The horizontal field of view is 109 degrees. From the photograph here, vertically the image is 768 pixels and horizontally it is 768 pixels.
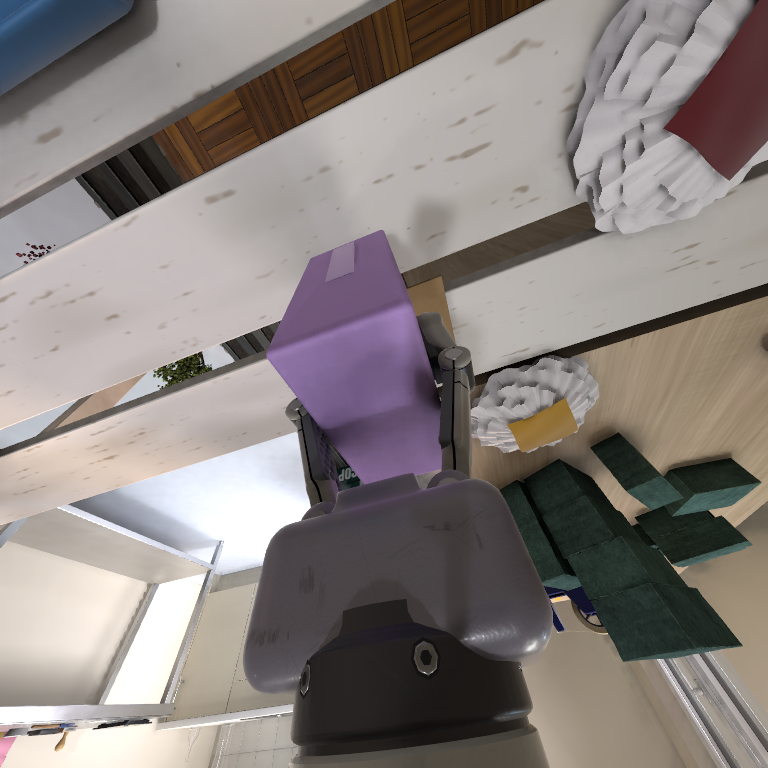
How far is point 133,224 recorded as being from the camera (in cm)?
18.5

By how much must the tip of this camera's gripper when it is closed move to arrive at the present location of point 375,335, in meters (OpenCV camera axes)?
(0.001, -0.003, -0.052)

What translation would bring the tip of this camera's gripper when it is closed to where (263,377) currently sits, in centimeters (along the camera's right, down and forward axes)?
(-11.7, 0.5, 14.4)

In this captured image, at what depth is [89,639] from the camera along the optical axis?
1.687 meters

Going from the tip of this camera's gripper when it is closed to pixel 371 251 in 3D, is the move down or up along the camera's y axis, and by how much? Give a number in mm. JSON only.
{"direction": "up", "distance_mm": 48}

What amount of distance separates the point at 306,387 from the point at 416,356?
36 millimetres

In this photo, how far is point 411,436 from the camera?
106 mm

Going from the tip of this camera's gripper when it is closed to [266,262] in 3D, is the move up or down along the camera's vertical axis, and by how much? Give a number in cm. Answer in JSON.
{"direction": "up", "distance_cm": 8.1}

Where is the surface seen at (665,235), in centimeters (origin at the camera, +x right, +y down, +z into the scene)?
(22.6, -11.9, 21.8)

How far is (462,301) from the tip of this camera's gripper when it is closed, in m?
0.146

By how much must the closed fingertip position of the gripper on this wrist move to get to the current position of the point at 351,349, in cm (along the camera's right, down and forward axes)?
(-0.6, 0.1, -5.0)

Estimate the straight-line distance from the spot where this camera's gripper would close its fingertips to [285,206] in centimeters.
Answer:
13.9

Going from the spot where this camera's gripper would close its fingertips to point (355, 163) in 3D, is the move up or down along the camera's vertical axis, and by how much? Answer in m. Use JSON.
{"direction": "up", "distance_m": 0.130}

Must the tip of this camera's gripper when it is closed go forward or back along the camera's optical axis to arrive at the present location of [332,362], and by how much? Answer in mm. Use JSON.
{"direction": "back", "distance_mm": 48}

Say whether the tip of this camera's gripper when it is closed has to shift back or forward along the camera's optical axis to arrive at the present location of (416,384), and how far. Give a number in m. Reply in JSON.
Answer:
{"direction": "back", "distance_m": 0.040}

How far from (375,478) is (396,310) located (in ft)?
0.264

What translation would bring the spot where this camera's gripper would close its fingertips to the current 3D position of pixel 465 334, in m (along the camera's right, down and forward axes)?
(0.082, -0.036, 0.132)

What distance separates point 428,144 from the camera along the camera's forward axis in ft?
0.562

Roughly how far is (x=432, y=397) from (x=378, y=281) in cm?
4.3

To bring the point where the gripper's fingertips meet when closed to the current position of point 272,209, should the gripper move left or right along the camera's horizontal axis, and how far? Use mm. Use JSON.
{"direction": "left", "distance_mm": 72}
